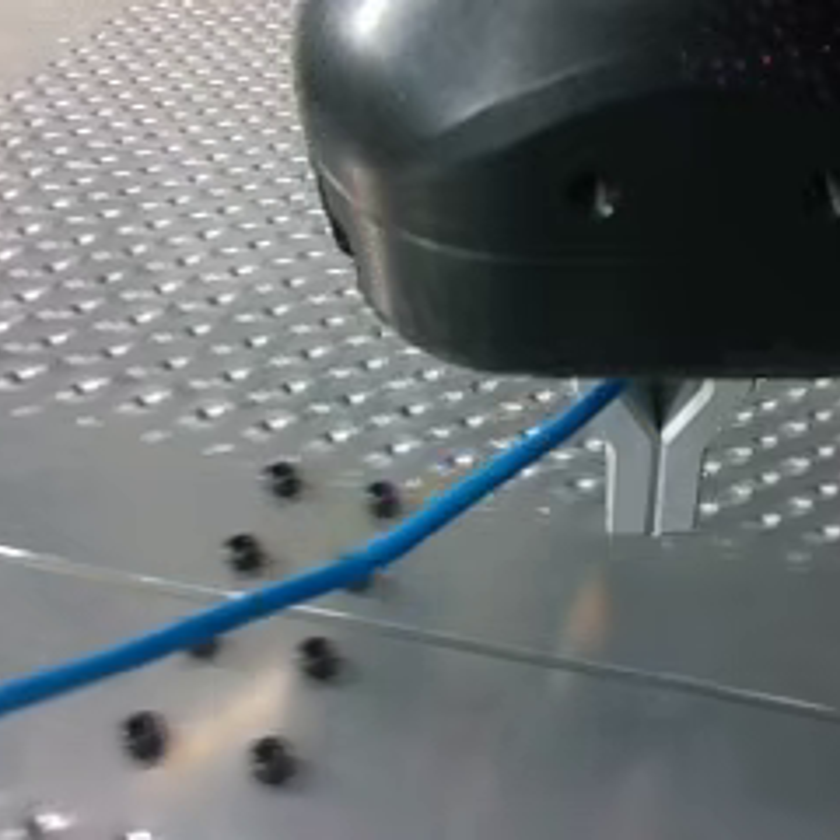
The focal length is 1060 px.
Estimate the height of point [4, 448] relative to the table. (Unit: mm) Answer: 0
